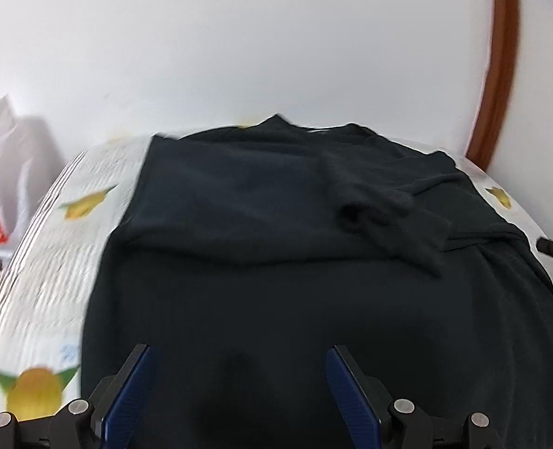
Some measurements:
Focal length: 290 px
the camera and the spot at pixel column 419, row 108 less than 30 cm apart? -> nope
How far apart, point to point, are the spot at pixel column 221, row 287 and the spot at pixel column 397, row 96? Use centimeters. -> 56.6 cm
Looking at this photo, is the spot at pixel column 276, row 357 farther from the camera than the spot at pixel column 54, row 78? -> nope
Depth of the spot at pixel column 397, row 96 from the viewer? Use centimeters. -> 54.6 cm
